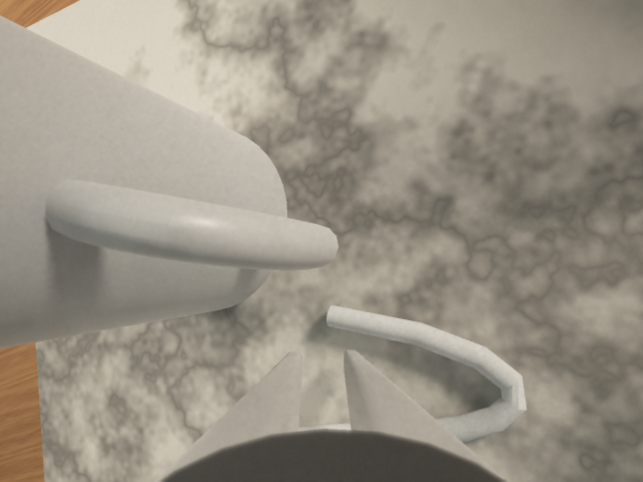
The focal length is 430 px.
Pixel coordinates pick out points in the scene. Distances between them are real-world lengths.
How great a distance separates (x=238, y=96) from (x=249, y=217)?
10.4 cm

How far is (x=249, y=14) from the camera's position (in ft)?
0.525

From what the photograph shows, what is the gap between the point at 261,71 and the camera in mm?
157

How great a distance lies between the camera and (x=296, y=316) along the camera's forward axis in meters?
0.147

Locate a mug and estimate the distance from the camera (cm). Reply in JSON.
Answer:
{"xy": [134, 149], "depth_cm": 8.8}

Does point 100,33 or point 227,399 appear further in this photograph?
point 100,33

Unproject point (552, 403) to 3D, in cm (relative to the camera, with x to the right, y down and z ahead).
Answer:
(6.3, 4.4, 11.7)

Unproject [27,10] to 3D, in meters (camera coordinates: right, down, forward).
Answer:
(-0.142, -0.111, 0.209)

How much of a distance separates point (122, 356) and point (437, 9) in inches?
6.79

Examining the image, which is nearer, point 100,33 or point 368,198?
point 368,198

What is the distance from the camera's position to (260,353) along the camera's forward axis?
152 mm

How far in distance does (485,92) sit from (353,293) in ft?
0.239

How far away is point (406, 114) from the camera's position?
136 mm

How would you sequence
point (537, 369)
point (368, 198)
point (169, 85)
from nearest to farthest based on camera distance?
point (537, 369), point (368, 198), point (169, 85)

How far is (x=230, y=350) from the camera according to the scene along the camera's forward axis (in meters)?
0.157

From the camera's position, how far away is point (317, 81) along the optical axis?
148 mm

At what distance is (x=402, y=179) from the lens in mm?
136

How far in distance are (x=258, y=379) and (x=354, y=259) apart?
55 mm
